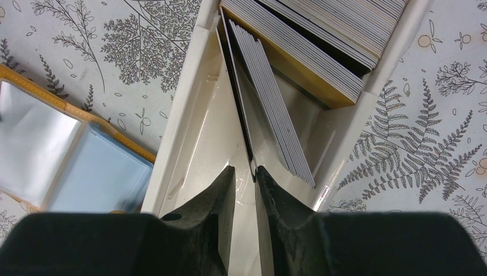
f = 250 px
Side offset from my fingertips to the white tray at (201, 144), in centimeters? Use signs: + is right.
-3.4
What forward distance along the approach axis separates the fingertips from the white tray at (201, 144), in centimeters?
4.1
